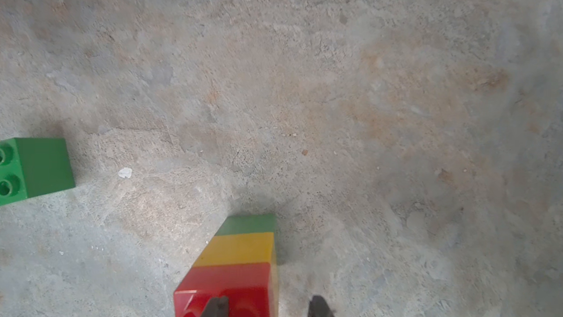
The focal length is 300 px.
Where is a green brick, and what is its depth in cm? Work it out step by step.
Location: (16, 169)
Endpoints: (8, 139), (24, 199)
Span in pixels = sqrt((24 - 8)**2 + (199 - 139)**2) = 62 px
Actual span ~ 3.2 cm
Distance = focal length * actual span / span in pixels = 300 * 3.2 / 62 = 15.5 cm
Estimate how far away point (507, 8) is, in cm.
18.9
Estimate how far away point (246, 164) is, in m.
0.196
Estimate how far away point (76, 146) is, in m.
0.202
